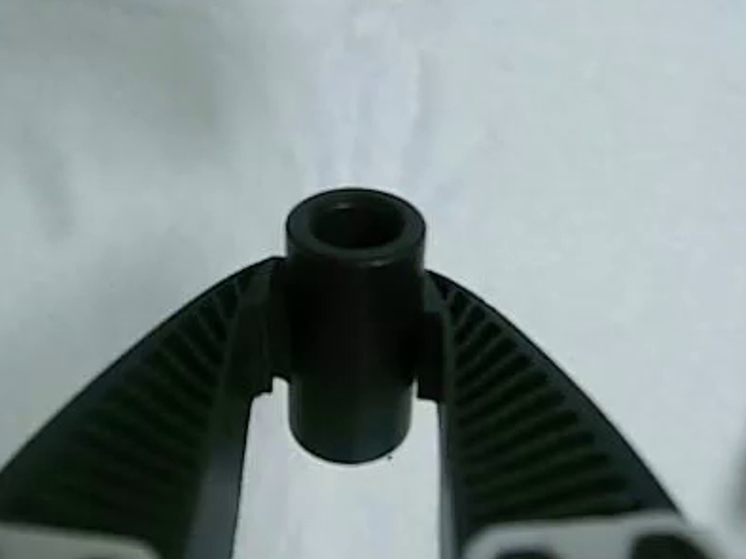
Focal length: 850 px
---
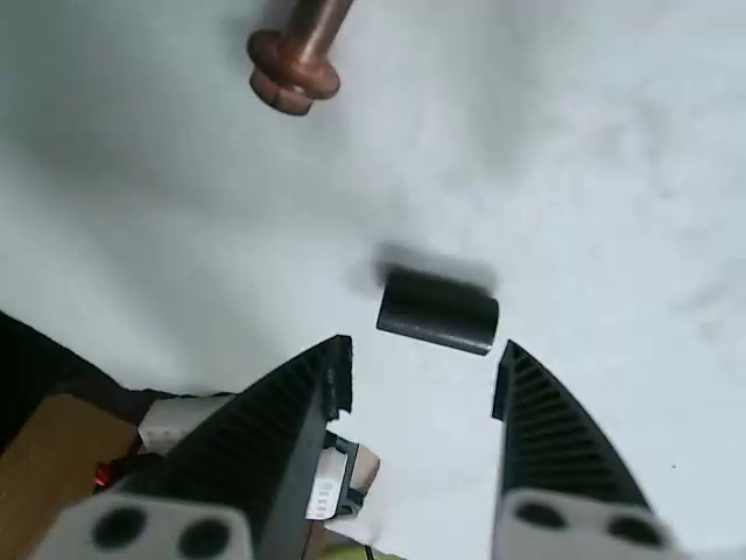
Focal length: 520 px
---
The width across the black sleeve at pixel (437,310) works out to 0.020 m.
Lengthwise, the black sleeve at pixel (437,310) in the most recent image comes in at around 0.035 m.
